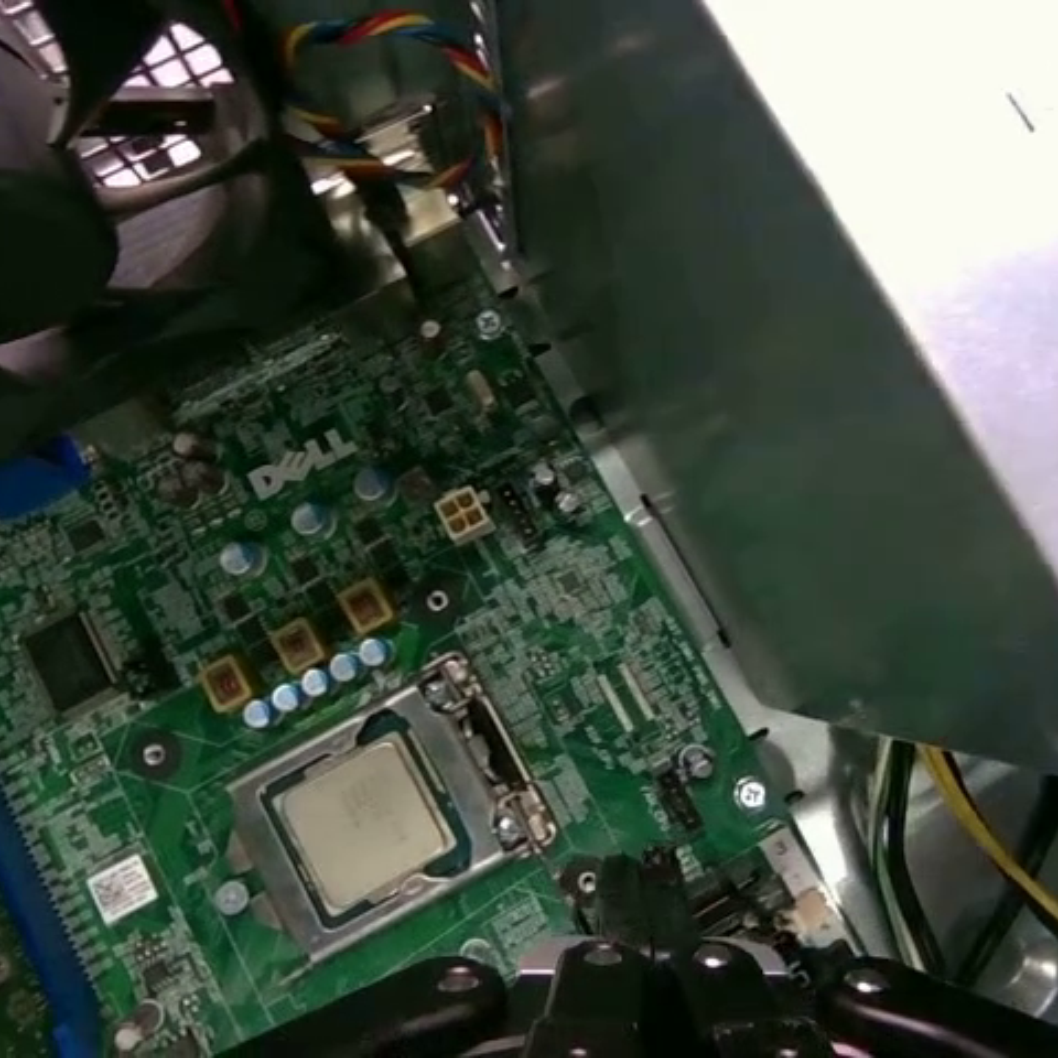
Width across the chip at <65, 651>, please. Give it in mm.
17 millimeters
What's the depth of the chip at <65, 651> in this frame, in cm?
20.6 centimeters
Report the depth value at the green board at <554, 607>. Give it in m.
0.214 meters
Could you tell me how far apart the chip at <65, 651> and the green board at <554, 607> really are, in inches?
4.6 inches
